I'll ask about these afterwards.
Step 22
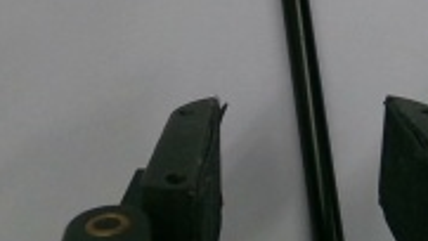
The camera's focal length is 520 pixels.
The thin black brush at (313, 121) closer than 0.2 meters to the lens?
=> Yes
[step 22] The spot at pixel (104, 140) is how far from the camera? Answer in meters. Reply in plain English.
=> The picture puts the spot at pixel (104, 140) at a depth of 0.134 meters.
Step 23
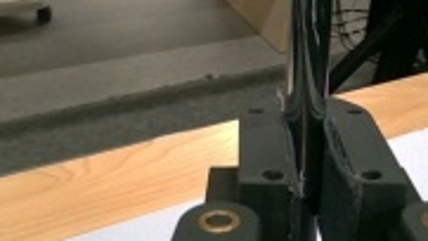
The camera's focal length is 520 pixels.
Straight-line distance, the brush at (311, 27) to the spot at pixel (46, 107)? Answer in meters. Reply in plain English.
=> The direct distance between the brush at (311, 27) and the spot at pixel (46, 107) works out to 1.464 meters.
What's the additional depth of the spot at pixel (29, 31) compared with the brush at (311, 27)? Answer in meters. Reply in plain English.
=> The depth offset of the spot at pixel (29, 31) relative to the brush at (311, 27) is 1.692 meters.
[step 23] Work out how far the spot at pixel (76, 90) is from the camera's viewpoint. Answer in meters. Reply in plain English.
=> The picture puts the spot at pixel (76, 90) at a depth of 1.539 meters.
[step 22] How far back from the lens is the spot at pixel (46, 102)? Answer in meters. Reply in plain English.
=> Judging by eye, the spot at pixel (46, 102) is 0.136 meters from the camera.
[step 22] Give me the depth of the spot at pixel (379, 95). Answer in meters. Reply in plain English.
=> The spot at pixel (379, 95) appears at a camera distance of 0.134 meters.
